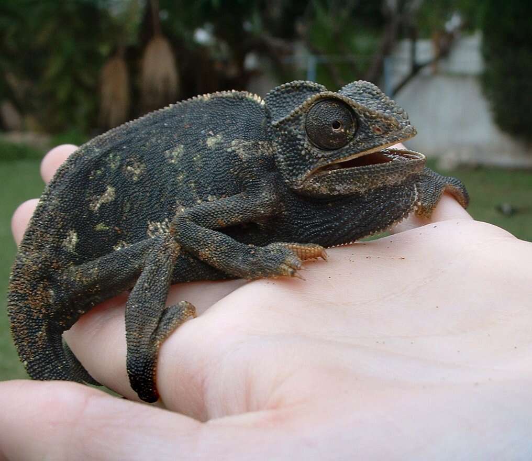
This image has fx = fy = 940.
Input: If you measured straight from pixel (x=390, y=384) to the chameleon located at (x=208, y=211) with a ruler, what would you get?
Output: 8.4 cm
Input: Would you say pixel (x=513, y=349) sits under 10 cm away from the camera? Return a boolean.
Output: false
Input: Pixel (x=531, y=251): how much farther than pixel (x=390, y=384)?
Output: 6.2 cm
Input: What's the camera's distance to the chameleon located at (x=208, y=211)?
Output: 27.0 cm
Input: Depth estimate for pixel (x=107, y=277), please.
Output: 27.6 cm
